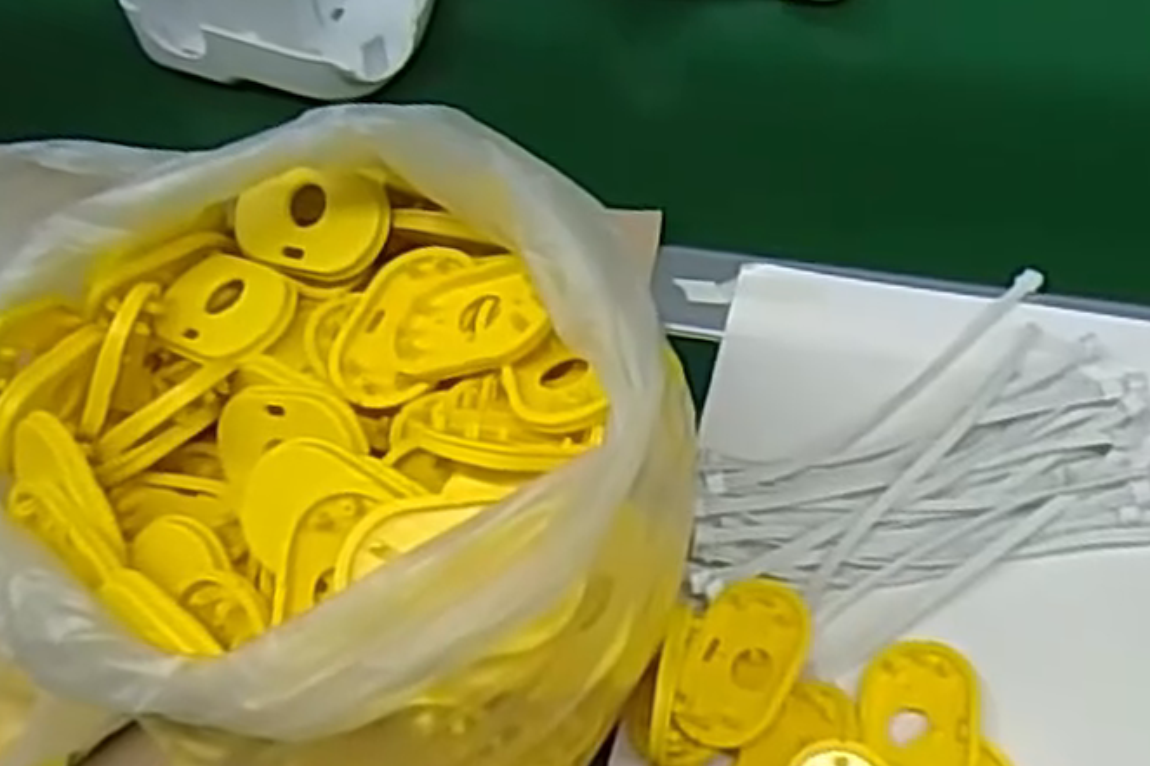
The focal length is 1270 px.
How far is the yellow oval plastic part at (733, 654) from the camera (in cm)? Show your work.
Endpoints: (737, 582), (737, 749)
True size: about 5.3 cm
Size in the image = 749 - 582 = 167 px
Distance = focal length * true size / size in the image = 1270 * 5.3 / 167 = 40.3 cm
